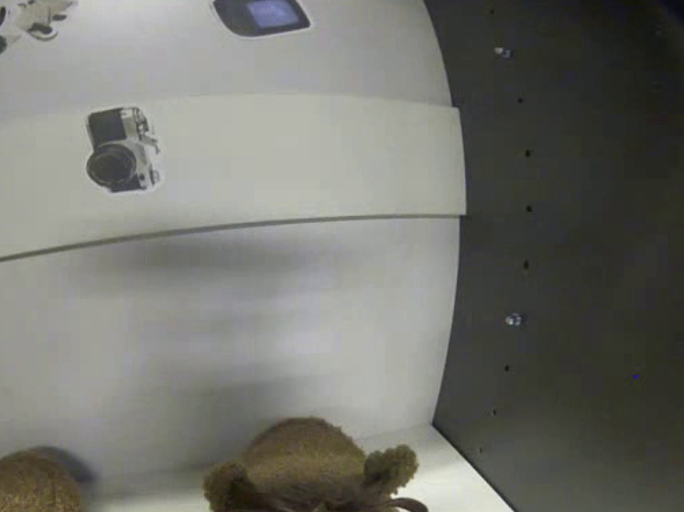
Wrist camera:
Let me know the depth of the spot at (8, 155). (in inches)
Somewhere near 6.0 inches.
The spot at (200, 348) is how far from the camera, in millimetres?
The camera is 204 millimetres from the spot at (200, 348).
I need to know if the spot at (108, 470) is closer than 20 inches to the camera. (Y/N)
Y
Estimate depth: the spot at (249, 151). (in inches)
7.8 inches or so.
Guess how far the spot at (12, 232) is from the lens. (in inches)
About 6.2 inches.
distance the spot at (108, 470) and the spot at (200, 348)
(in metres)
About 0.104 metres apart.
